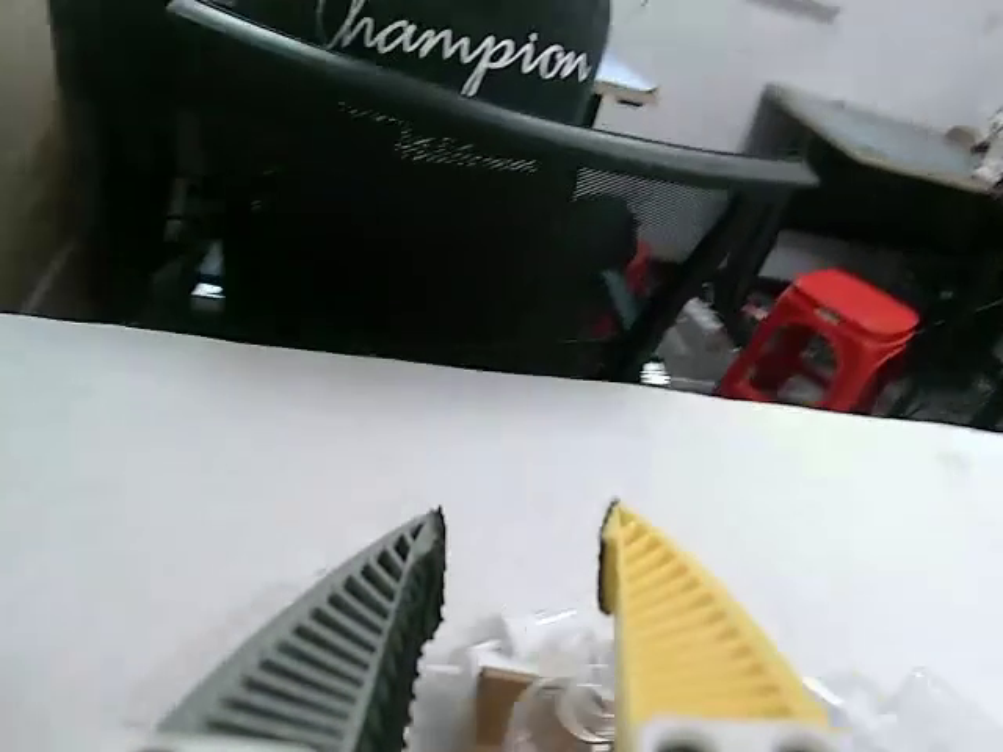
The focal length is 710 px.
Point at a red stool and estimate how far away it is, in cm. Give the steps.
Position in the image: (823, 329)
Edges: (763, 317), (877, 392)
Span in pixels = √((877 - 763)² + (392 - 317)²) = 136 px
Physical span ≈ 31.0 cm
Depth = focal length × physical span / span in pixels = 710 × 31.0 / 136 = 161.8 cm
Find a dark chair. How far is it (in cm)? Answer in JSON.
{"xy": [438, 173], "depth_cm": 51.2}
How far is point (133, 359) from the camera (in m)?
0.45
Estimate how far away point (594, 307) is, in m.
0.67
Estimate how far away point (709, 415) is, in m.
0.55
